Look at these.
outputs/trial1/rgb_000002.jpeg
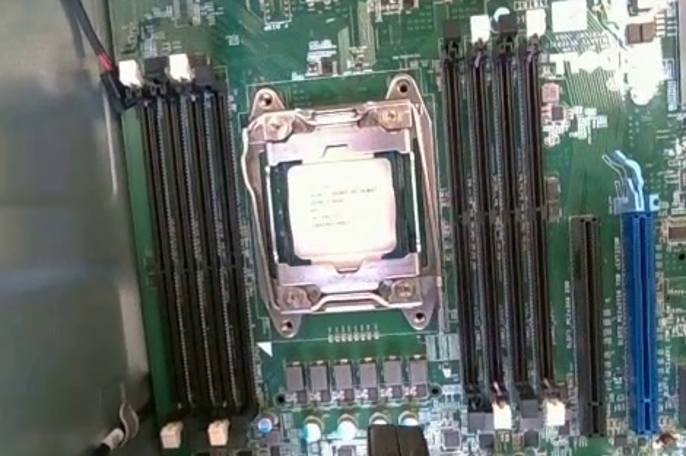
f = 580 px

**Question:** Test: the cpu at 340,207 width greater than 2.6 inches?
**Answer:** No.

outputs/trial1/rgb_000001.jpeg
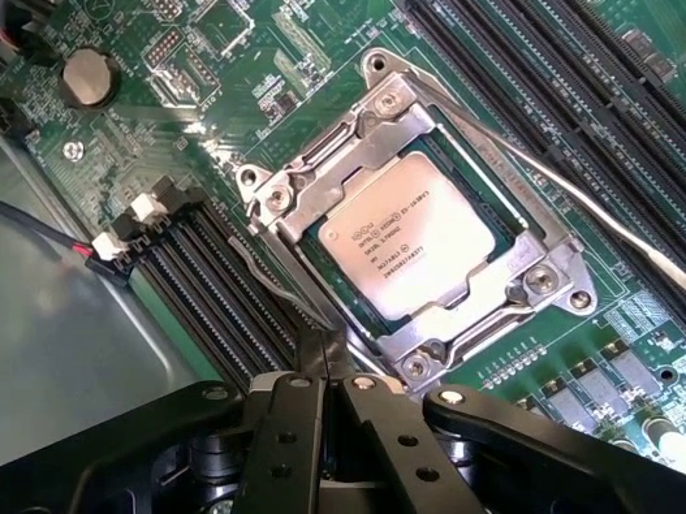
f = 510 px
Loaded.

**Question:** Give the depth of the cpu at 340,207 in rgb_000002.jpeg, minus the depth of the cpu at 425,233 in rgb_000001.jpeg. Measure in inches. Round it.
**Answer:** 3 inches.

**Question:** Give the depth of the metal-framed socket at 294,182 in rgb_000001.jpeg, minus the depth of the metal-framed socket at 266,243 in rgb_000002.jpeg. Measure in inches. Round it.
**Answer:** -3 inches.

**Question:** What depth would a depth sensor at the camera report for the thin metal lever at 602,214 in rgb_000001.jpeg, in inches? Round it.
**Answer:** Around 6 inches.

